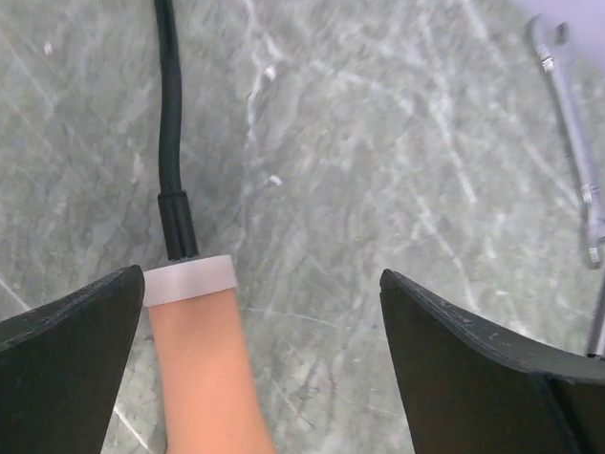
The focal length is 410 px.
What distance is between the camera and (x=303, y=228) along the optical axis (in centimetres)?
26.8

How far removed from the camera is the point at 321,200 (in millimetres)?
275

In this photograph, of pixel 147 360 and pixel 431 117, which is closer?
pixel 147 360

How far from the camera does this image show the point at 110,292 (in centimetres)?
11.7

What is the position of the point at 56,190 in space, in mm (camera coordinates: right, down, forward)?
(-136, -20, 220)

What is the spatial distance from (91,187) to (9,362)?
176mm

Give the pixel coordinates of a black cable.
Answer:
(172, 122)

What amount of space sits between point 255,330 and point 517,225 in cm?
22.3

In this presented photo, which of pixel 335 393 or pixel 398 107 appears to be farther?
pixel 398 107

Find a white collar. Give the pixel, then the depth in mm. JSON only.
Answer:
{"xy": [189, 280], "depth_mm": 192}

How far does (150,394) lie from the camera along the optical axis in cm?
22.1

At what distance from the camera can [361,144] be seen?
0.293 meters

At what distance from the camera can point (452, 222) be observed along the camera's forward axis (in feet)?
1.017

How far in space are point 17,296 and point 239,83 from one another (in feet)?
0.591

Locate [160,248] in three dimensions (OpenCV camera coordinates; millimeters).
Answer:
(-83, 13, 235)

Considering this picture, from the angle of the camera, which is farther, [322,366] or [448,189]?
[448,189]

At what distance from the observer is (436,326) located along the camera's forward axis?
10.5 cm

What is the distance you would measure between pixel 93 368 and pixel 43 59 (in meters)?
0.204

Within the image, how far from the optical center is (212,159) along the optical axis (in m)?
0.254
